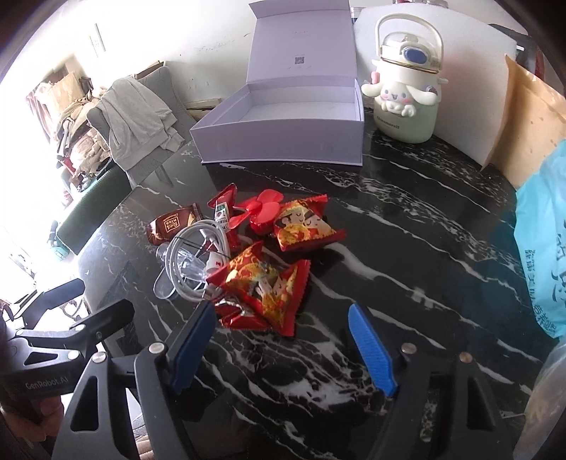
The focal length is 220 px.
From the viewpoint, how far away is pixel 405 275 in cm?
15.5

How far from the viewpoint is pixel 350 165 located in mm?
240

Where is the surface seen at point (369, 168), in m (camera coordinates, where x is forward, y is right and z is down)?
(0.233, 0.105, -0.091)

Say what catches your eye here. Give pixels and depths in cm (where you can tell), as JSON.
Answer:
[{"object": "coiled white cable", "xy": [191, 254]}, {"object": "brown envelope", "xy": [530, 134]}, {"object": "open lilac box", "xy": [283, 141], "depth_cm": 23.8}, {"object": "brown chocolate packet", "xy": [172, 226], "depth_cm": 21.5}, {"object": "white cartoon-dog kettle", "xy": [406, 91], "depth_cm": 17.7}, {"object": "blue plastic bag", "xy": [545, 241]}]

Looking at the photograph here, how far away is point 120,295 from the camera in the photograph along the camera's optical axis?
18.9 cm

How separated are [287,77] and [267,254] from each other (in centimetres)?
37.0

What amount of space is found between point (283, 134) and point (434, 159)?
0.211 metres

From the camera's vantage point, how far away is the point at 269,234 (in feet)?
0.636

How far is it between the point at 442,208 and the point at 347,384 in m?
0.196

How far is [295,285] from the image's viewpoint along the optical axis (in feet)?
0.474

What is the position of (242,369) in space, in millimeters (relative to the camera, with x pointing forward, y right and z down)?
(136, -28, 90)

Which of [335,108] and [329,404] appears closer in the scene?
[329,404]

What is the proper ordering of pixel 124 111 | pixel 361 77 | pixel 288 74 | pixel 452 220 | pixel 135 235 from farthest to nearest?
pixel 124 111 > pixel 288 74 > pixel 361 77 > pixel 135 235 > pixel 452 220

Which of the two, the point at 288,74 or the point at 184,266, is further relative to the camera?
the point at 288,74

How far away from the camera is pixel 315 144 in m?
0.230

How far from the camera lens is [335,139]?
21.8 centimetres

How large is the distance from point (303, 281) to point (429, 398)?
0.434 ft

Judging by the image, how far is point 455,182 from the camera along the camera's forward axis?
20.3cm
